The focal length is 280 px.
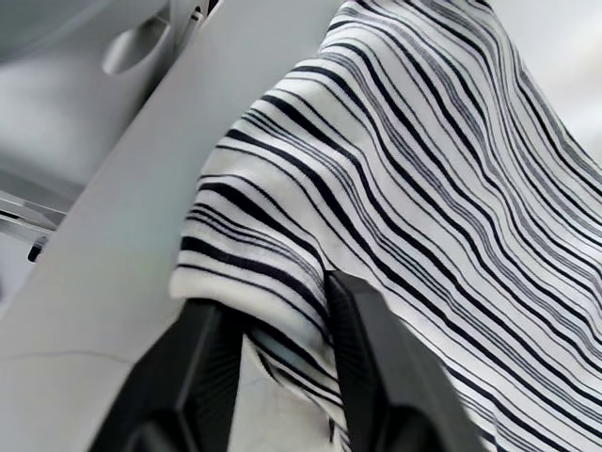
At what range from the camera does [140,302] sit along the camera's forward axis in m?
0.077

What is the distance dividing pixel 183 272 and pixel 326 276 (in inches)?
1.70

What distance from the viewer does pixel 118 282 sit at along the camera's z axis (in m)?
0.077

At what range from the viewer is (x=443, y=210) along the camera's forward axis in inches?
5.01

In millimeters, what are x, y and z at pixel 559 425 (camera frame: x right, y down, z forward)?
(133, 91, 142)

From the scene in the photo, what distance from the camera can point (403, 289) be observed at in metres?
0.117

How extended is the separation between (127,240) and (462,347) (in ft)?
0.452

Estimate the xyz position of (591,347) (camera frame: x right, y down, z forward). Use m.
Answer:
(0.163, 0.057, 0.156)

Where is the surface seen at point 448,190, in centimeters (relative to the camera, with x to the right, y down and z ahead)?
(6.7, -2.5, 12.8)

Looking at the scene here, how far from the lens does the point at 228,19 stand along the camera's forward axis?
0.338ft

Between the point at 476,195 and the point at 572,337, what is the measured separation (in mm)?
99

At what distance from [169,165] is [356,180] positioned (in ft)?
0.205

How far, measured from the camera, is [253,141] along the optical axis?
0.089 meters

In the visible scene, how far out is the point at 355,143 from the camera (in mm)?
104

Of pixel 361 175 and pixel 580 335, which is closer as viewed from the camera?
pixel 361 175

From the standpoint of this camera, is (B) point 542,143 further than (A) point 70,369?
Yes

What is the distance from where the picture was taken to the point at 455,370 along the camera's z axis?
0.407 ft

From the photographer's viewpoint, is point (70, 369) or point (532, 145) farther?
point (532, 145)

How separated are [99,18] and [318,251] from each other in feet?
0.293

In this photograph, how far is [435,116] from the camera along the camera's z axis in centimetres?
12.4

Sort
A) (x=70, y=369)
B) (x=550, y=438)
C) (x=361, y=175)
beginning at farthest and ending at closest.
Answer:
(x=550, y=438), (x=361, y=175), (x=70, y=369)

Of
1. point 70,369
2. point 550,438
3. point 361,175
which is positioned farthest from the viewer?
point 550,438

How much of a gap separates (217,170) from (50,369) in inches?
2.65
